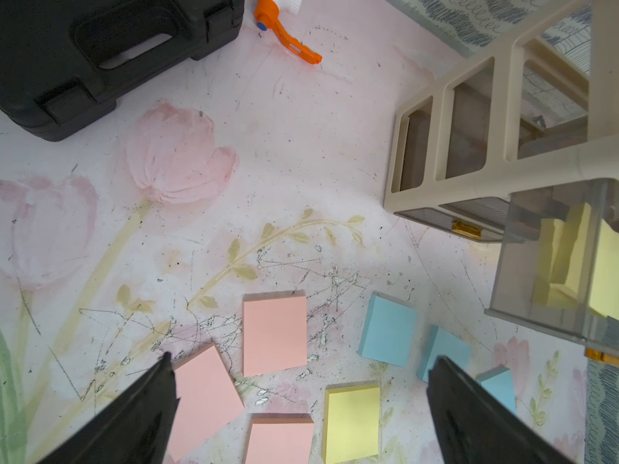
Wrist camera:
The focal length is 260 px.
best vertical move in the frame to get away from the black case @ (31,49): down
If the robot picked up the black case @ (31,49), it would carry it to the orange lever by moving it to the right in the frame.
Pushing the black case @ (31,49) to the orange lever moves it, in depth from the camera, farther
